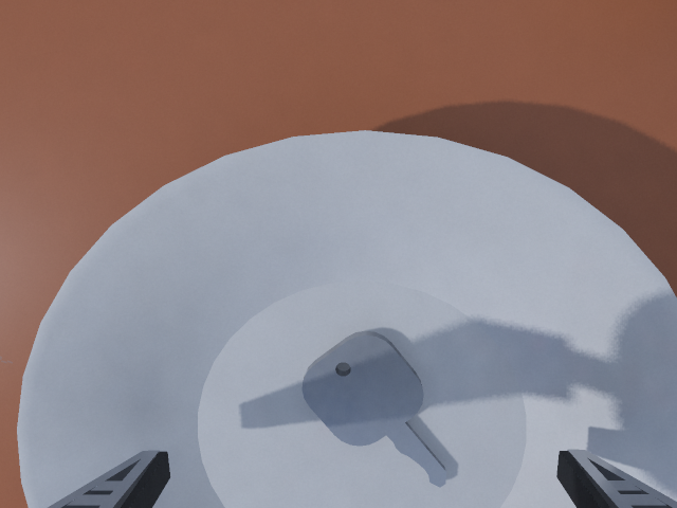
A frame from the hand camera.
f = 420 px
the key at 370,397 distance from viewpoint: 11 cm
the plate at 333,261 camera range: 10 cm
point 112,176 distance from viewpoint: 11 cm
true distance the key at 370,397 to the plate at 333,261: 4 cm
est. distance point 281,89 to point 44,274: 8 cm
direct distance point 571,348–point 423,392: 4 cm
